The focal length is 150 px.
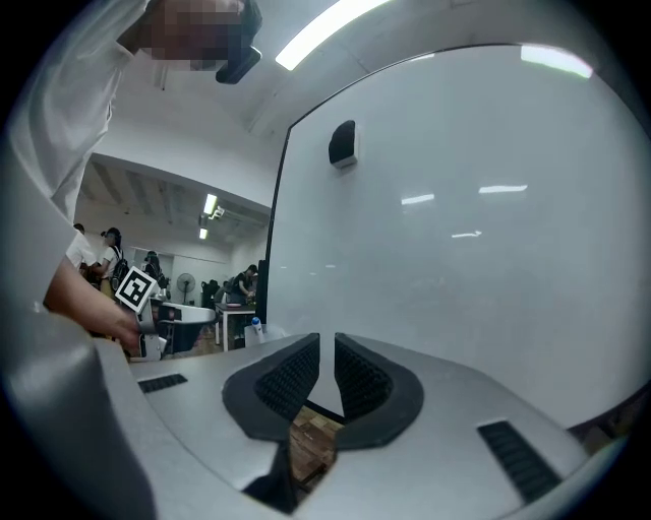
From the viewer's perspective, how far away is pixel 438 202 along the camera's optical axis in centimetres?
18.1

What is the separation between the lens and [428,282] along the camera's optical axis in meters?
0.177

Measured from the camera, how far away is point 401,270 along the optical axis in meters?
0.202

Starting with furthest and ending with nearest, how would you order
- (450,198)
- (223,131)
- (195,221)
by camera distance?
(195,221) → (223,131) → (450,198)

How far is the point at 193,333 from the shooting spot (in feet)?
0.688

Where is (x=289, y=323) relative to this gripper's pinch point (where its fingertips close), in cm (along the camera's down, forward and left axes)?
(9.2, 21.2, 7.6)

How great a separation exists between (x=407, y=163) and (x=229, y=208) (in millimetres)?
4006

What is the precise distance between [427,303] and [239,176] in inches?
89.36

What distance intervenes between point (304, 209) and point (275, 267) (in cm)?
16.5

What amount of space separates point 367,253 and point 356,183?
5.51 inches

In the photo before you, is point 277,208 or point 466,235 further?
point 277,208

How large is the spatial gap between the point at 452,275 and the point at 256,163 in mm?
2469

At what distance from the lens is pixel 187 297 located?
4090 mm

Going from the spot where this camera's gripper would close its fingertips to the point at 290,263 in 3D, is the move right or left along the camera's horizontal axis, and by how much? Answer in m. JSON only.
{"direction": "left", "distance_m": 0.078}

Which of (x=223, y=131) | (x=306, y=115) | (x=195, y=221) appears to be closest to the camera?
(x=306, y=115)

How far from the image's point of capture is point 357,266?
0.804 feet

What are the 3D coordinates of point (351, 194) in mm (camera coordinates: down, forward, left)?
(-120, 277, -46)

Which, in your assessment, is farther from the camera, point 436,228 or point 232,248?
point 232,248

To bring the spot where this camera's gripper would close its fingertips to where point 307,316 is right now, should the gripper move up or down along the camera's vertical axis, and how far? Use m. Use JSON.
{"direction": "down", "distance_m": 0.063}

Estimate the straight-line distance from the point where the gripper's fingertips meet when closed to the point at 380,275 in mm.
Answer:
144

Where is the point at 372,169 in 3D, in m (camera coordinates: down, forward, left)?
(-0.165, 0.257, -0.085)

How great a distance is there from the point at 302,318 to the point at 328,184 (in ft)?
0.955

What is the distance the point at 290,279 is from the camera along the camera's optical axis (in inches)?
13.40

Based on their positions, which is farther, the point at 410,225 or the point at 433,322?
the point at 410,225

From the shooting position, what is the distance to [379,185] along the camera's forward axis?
24.3cm

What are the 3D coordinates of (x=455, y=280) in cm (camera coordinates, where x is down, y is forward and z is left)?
(2.9, 15.7, -15.9)

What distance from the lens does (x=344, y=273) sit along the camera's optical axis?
258 millimetres
